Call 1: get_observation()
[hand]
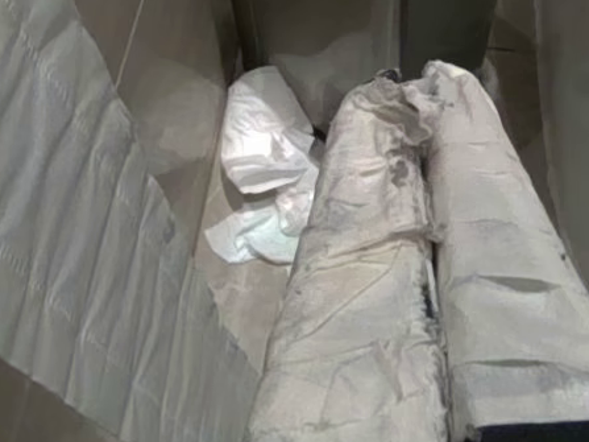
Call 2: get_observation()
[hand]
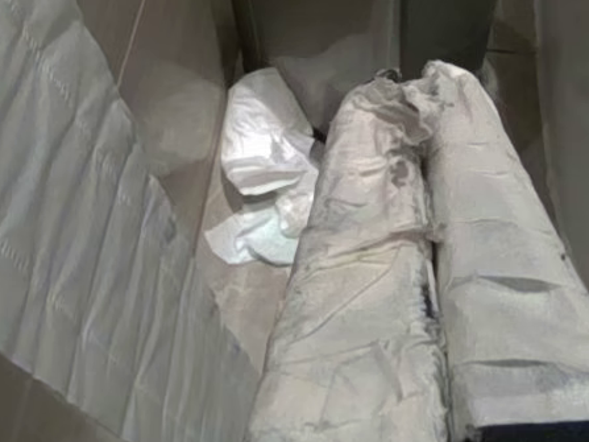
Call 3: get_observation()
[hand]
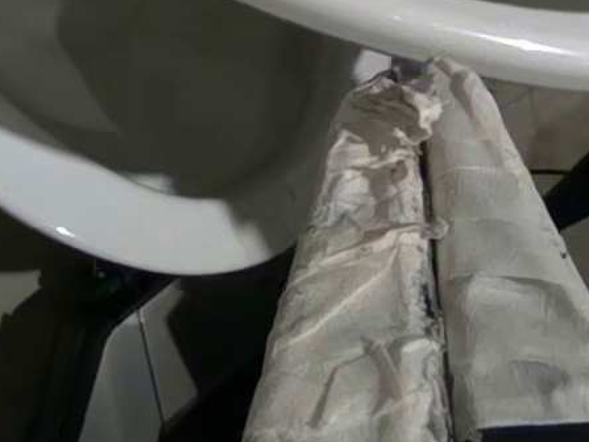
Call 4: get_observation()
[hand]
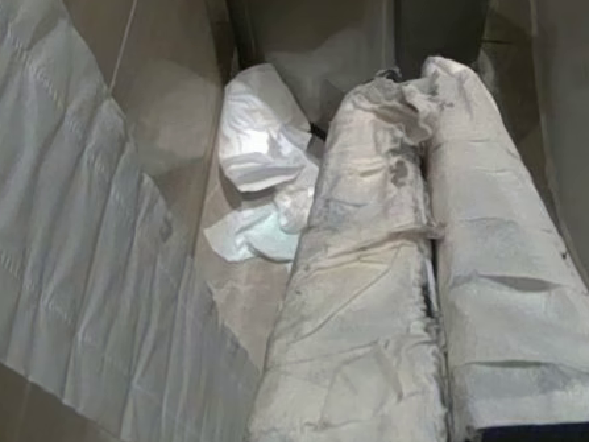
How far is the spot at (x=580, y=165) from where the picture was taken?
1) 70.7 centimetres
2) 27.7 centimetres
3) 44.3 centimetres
1) 70.7 centimetres
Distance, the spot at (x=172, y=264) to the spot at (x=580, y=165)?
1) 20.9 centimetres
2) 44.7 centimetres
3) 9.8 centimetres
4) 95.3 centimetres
2) 44.7 centimetres
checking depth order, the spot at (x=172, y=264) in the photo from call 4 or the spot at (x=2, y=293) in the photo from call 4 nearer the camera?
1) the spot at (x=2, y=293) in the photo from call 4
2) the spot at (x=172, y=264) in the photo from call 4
1) the spot at (x=2, y=293) in the photo from call 4
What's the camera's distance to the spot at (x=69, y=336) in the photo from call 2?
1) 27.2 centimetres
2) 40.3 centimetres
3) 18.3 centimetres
1) 27.2 centimetres
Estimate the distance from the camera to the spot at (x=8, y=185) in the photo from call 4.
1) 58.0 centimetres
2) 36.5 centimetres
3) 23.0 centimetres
3) 23.0 centimetres
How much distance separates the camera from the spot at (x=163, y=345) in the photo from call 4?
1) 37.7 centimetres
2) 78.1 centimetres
1) 37.7 centimetres
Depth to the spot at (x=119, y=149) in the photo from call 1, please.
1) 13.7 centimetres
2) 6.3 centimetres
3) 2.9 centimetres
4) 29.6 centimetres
4) 29.6 centimetres
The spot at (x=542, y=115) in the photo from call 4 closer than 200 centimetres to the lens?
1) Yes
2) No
1) Yes
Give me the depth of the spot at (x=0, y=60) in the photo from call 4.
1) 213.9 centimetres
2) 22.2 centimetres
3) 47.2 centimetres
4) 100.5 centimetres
2) 22.2 centimetres
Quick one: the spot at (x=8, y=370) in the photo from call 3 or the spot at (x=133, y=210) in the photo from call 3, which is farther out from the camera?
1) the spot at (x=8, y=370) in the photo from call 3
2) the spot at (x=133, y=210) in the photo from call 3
1) the spot at (x=8, y=370) in the photo from call 3
